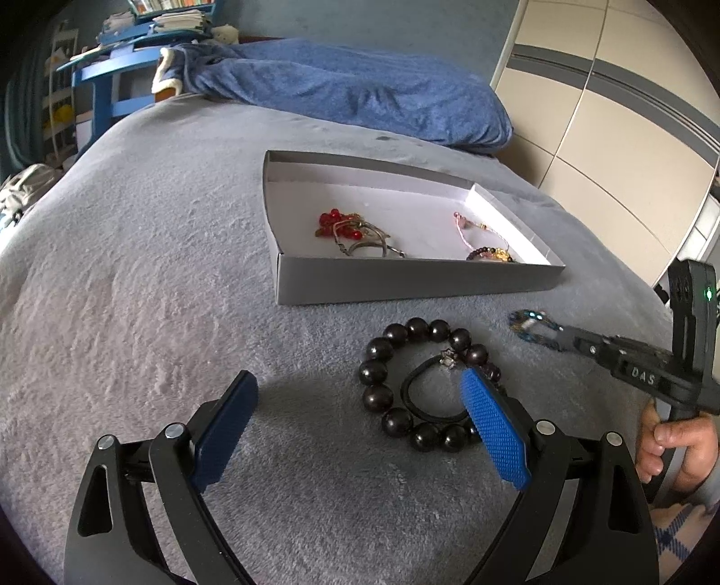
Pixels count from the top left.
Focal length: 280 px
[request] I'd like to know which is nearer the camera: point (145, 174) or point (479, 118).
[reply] Point (145, 174)
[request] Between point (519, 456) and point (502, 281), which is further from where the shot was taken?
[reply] Point (502, 281)
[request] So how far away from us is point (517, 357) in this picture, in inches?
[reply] 6.8 inches
